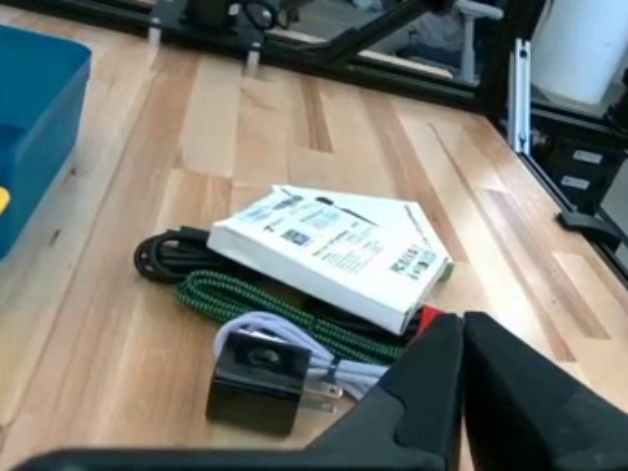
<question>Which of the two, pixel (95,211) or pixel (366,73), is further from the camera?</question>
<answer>Pixel (366,73).</answer>
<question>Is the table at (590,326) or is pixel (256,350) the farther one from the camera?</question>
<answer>The table at (590,326).</answer>
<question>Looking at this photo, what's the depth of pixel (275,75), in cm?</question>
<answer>~70.3 cm.</answer>
